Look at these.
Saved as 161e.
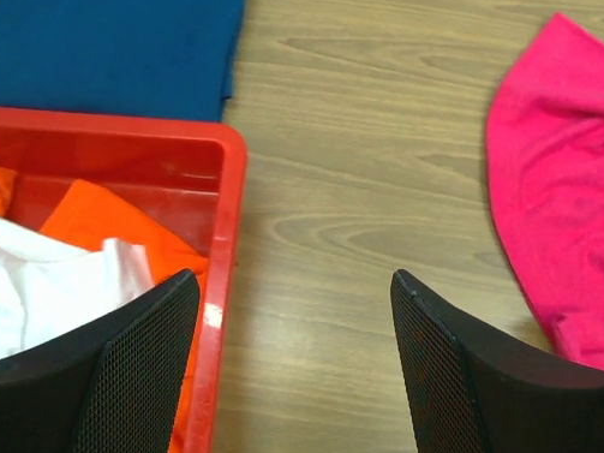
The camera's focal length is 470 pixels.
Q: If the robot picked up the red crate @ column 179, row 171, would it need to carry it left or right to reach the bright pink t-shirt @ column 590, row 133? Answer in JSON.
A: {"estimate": "right"}
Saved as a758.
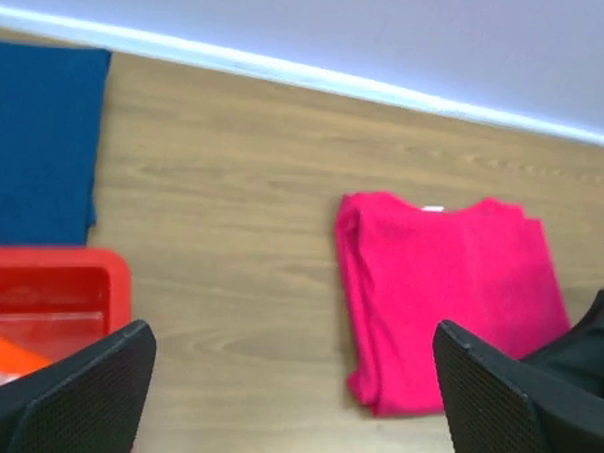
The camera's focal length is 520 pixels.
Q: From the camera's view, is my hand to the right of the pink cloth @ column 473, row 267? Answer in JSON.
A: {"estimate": false}
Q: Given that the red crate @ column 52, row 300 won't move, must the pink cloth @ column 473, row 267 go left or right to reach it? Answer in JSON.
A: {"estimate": "left"}
